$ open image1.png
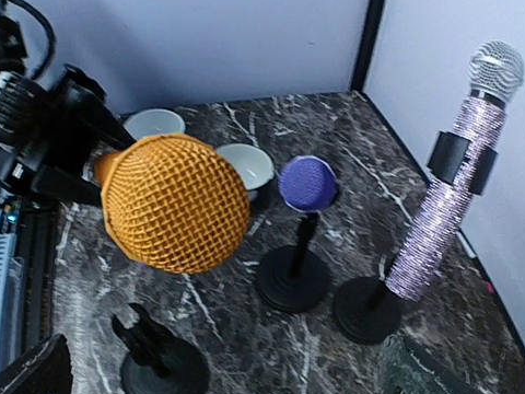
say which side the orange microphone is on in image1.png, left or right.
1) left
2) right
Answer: 1
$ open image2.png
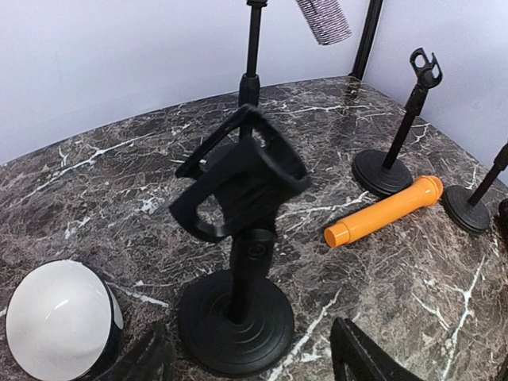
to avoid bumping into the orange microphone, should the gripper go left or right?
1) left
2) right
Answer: 1
